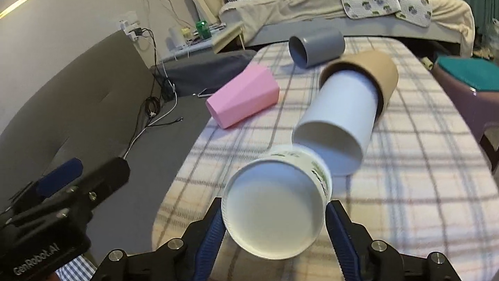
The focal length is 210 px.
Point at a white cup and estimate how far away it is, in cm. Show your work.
Location: (274, 201)
Edge pixels: (253, 161), (308, 247)
Span in pixels = √((308 − 253)² + (247 − 161)²) = 102 px
Real span ≈ 5.2 cm
Distance = focal length × real span / span in pixels = 210 × 5.2 / 102 = 10.7 cm
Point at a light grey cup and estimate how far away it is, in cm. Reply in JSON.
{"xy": [319, 46], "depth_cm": 36.7}
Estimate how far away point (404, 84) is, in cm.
30.5
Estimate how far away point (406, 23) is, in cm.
108.1
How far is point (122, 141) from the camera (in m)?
0.691
